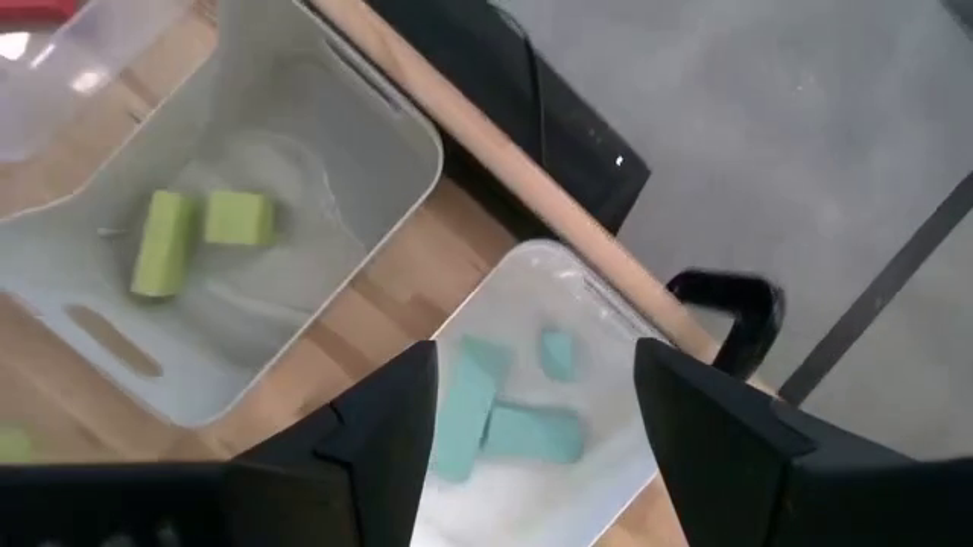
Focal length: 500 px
The yellow-green block at x=167, y=233 appears at a camera distance of 29.0 cm.
From the image, the width of the small teal block at x=532, y=433 is estimated at 3.3 cm.
In the real world, the longest dimension of the yellow-green block at x=167, y=233 is about 6.2 cm.
